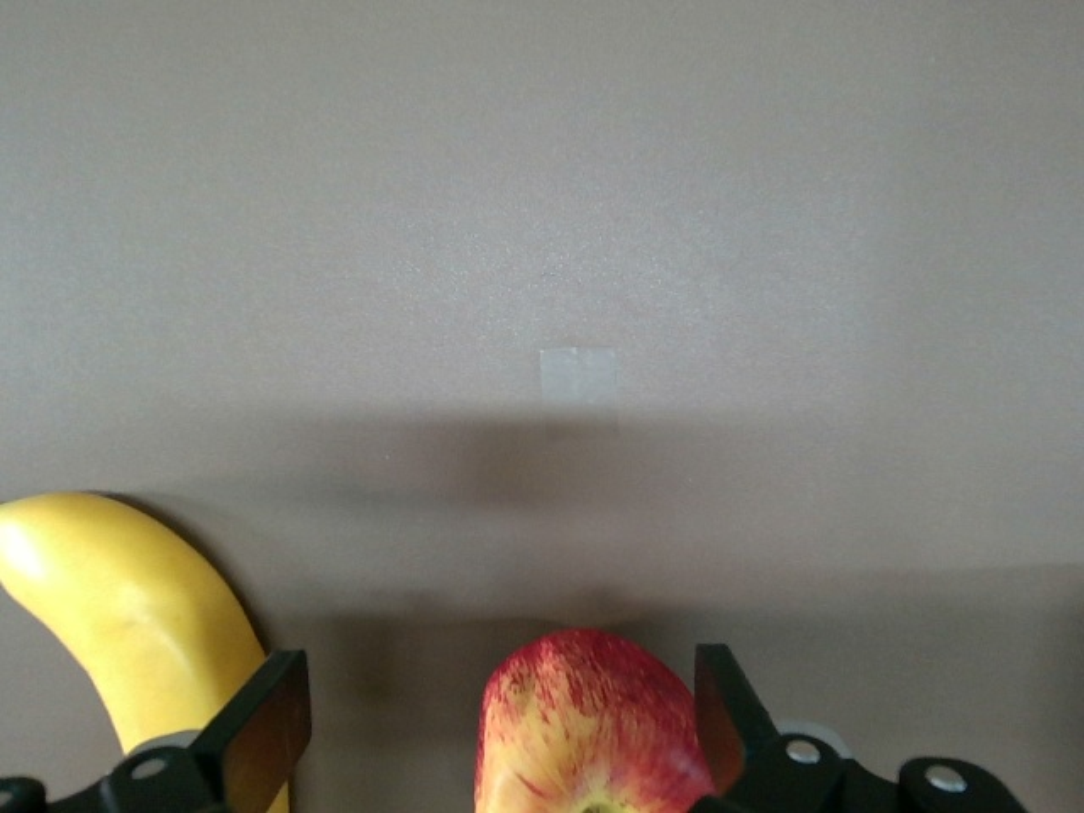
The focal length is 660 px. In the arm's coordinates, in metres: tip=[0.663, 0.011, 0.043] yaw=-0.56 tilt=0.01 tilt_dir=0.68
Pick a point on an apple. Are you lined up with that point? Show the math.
Apple: pixel (588, 720)
Where the gripper would land: (515, 591)
Gap right in the image ≈ 0.020 m
Gap up in the image ≈ -0.016 m
Image right, in the arm's axes = (cos(yaw), sin(yaw)) = (cos(-0.56), sin(-0.56)) = (0.847, -0.531)
Image up, in the arm's axes = (-sin(yaw), cos(yaw)) = (0.531, 0.847)
Move = gap right * image right + gap up * image up = 0.020 * (0.847, -0.531) + (-0.016) * (0.531, 0.847) = (0.008, -0.024) m
Target = tip + move = (0.663, 0.011) + (0.008, -0.024) = (0.671, -0.013) m
Length of the move = sqrt(0.008^2 + (-0.024)^2) = 0.025 m
Lined up (within 0.02 m)? 0.025 >= 0.02, so no
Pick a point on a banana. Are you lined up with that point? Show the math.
Banana: pixel (138, 605)
Where the gripper would land: (515, 591)
Gap right in the image ≈ -0.106 m
Gap up in the image ≈ 0.008 m, ignoring height (the point only appears below the landing spot because of the viewpoint)
Image right, in the arm's axes = (cos(yaw), sin(yaw)) = (cos(-0.56), sin(-0.56)) = (0.847, -0.531)
Image up, in the arm's axes = (-sin(yaw), cos(yaw)) = (0.531, 0.847)
Move = gap right * image right + gap up * image up = -0.106 * (0.847, -0.531) + 0.008 * (0.531, 0.847) = (-0.086, 0.063) m
Target = tip + move = (0.663, 0.011) + (-0.086, 0.063) = (0.577, 0.074) m
Length of the move = sqrt((-0.086)^2 + 0.063^2) = 0.107 m
Lined up (within 0.02 m)? 0.107 >= 0.02, so no
